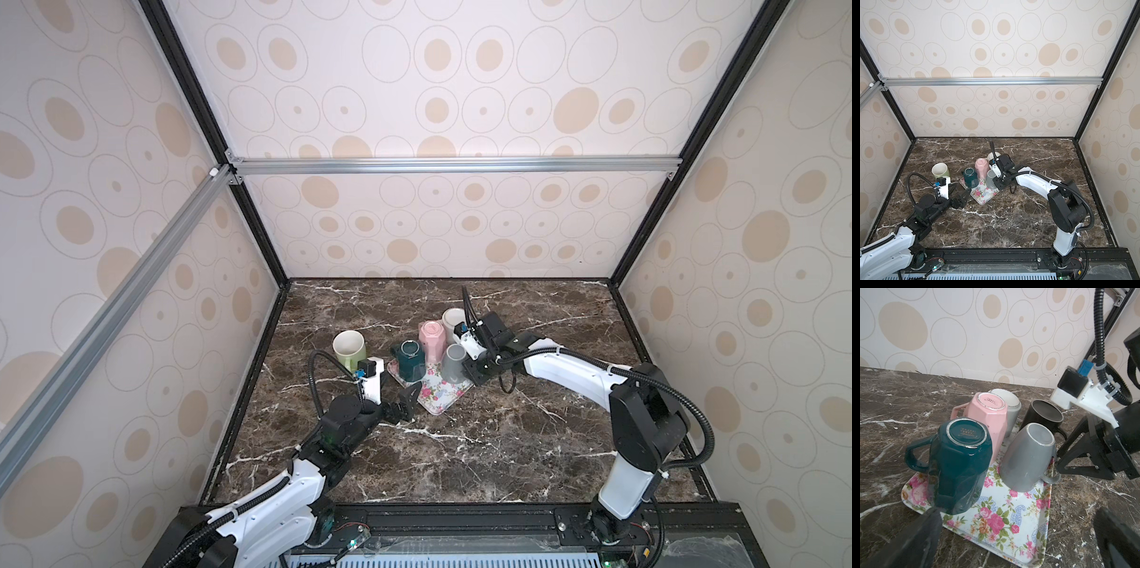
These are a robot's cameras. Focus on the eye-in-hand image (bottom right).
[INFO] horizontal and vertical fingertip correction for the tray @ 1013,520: Left by 4mm, then down by 144mm.
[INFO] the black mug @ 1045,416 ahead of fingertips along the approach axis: 236mm.
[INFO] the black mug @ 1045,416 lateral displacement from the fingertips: Right by 61mm.
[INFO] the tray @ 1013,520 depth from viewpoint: 246mm.
